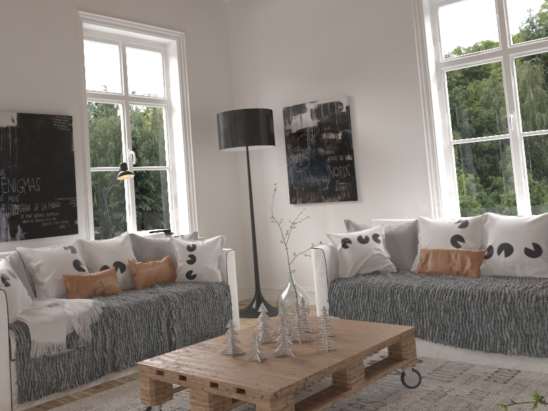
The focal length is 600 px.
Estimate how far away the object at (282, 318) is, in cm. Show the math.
Edge pixels: (279, 306), (279, 336)
Physical size ~ 15.6 cm
Apparent size = 336 - 306 = 30 px
Depth = focal length * physical size / apparent size = 600 * 15.6 / 30 = 312.0 cm
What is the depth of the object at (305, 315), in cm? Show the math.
Edge pixels: (302, 298), (311, 332)
Physical size ~ 18.6 cm
Apparent size = sqrt((311 - 302)**2 + (332 - 298)**2) = 35 px
Depth = focal length * physical size / apparent size = 600 * 18.6 / 35 = 318.9 cm
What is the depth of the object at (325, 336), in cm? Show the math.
Edge pixels: (324, 318), (322, 350)
Physical size ~ 14.8 cm
Apparent size = sqrt((324 - 322)**2 + (350 - 318)**2) = 32 px
Depth = focal length * physical size / apparent size = 600 * 14.8 / 32 = 277.5 cm
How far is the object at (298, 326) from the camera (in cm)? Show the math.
Edge pixels: (295, 301), (311, 341)
Physical size ~ 20.8 cm
Apparent size = sqrt((311 - 295)**2 + (341 - 301)**2) = 43 px
Depth = focal length * physical size / apparent size = 600 * 20.8 / 43 = 290.2 cm
